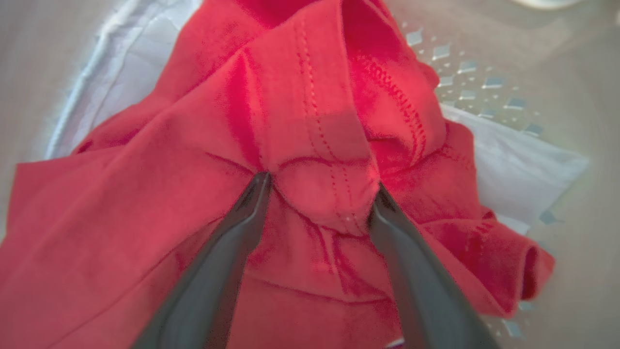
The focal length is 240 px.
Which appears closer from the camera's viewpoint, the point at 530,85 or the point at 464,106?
the point at 530,85

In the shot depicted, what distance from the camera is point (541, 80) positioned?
80 mm

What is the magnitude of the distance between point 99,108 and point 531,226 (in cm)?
20.1

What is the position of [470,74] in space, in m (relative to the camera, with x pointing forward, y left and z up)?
(0.094, -0.065, 0.037)

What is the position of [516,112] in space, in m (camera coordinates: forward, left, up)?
(0.094, -0.085, 0.022)

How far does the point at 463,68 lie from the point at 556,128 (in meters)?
0.042

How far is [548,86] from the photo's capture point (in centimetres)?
8.0

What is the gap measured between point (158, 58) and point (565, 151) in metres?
0.176

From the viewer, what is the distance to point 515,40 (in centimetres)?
7.5

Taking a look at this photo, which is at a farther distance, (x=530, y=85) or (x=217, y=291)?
(x=530, y=85)

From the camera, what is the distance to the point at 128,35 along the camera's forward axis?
0.094m

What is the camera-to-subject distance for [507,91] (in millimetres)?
90

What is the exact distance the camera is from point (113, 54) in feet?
0.312

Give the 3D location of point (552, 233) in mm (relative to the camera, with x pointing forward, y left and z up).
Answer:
(94, -102, -28)

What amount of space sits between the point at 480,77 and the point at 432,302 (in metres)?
0.087

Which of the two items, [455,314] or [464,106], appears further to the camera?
[464,106]

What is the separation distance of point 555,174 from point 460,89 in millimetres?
52

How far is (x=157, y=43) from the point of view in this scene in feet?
0.332

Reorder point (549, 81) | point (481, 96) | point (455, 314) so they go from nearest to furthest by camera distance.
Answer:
point (455, 314) < point (549, 81) < point (481, 96)

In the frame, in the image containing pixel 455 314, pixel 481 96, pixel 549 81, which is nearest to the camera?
pixel 455 314

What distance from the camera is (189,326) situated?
0.172 feet

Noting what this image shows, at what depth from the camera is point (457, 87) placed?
0.102 m
